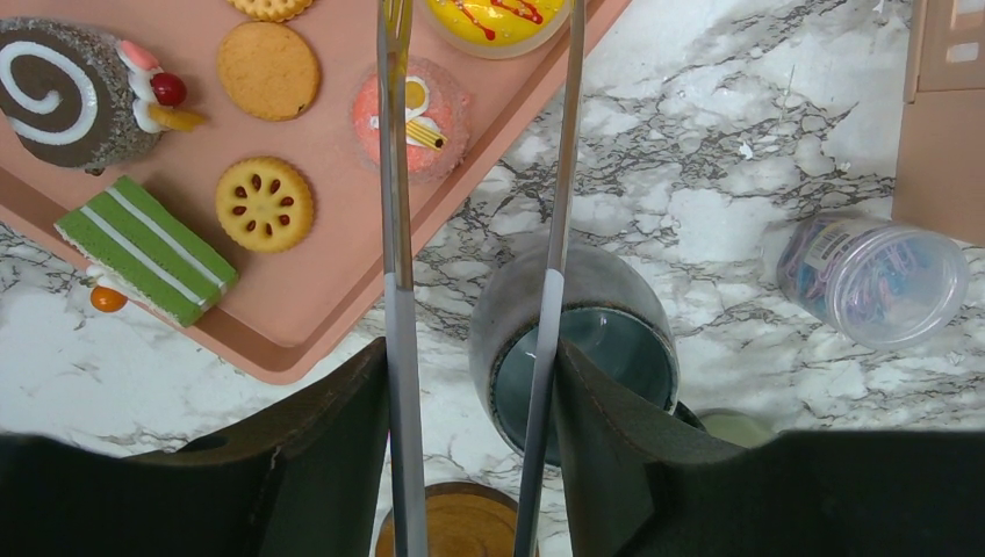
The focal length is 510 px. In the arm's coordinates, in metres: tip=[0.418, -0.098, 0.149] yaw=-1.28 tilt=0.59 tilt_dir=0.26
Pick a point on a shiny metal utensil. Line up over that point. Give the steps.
Shiny metal utensil: at (401, 432)
Spot straight below the gripper: (476, 250)
Gap right in the picture ≈ -0.017 m
Gap up in the picture ≈ -0.009 m
Picture right, in the arm's axes = (cos(yaw), sin(yaw)) = (cos(-1.28), sin(-1.28)) = (0.287, -0.958)
Picture up, in the arm's axes = (-sin(yaw), cos(yaw)) = (0.958, 0.287)
Move = gap right * picture right + gap up * picture up = -0.017 * (0.287, -0.958) + (-0.009) * (0.958, 0.287) = (-0.014, 0.014) m
Goal = tip + move = (0.418, -0.098) + (-0.014, 0.014) = (0.404, -0.084) m
Length of the move = sqrt((-0.014)^2 + 0.014^2) = 0.01980 m
Lined up before moving (within 0.02 m)? 0.01980 < 0.02, so yes
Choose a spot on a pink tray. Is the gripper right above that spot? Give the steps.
Pink tray: at (309, 289)
Spot straight below the gripper: (476, 250)
Gap right in the picture ≈ -0.086 m
Gap up in the picture ≈ -0.016 m
Picture right, in the arm's axes = (cos(yaw), sin(yaw)) = (cos(-1.28), sin(-1.28)) = (0.287, -0.958)
Picture up, in the arm's axes = (-sin(yaw), cos(yaw)) = (0.958, 0.287)
Move = gap right * picture right + gap up * picture up = -0.086 * (0.287, -0.958) + (-0.016) * (0.958, 0.287) = (-0.040, 0.078) m
Goal = tip + move = (0.418, -0.098) + (-0.040, 0.078) = (0.378, -0.020) m
Length of the move = sqrt((-0.040)^2 + 0.078^2) = 0.088 m
Lined up (within 0.02 m)? 0.088 >= 0.02, so no
